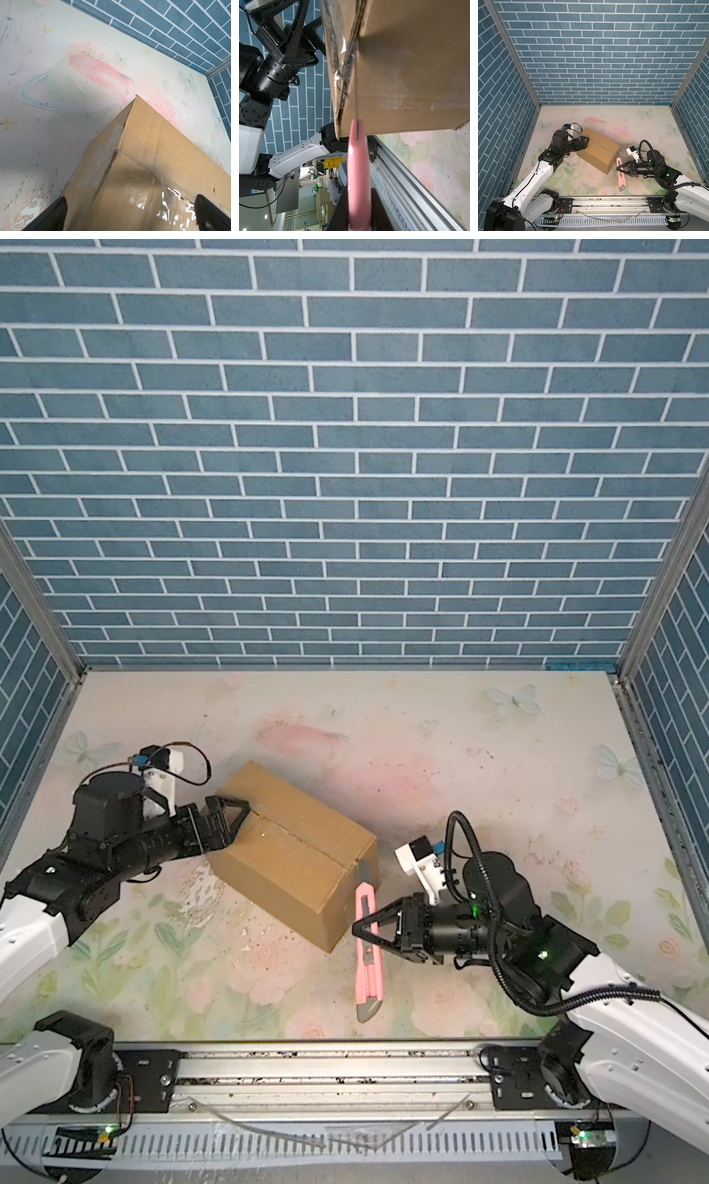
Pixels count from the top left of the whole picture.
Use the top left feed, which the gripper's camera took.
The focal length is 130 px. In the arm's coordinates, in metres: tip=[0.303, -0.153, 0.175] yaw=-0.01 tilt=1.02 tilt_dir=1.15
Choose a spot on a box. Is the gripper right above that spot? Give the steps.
Box: pixel (159, 160)
Going straight down, the gripper lands at: (126, 201)
Error right in the image ≈ 0.037 m
Error up in the image ≈ 0.031 m
Image right, in the arm's axes = (cos(yaw), sin(yaw)) = (cos(-0.01), sin(-0.01)) = (1.000, -0.010)
Image up, in the arm's axes = (-sin(yaw), cos(yaw)) = (0.010, 1.000)
Move = error right × image right + error up × image up = 0.037 × (1.000, -0.010) + 0.031 × (0.010, 1.000) = (0.037, 0.031) m
Target = tip + move = (0.303, -0.153) + (0.037, 0.031) = (0.340, -0.122) m
Distance to move = √(0.037² + 0.031²) = 0.048 m
Lined up (within 0.02 m)? 0.048 ≥ 0.02, so no
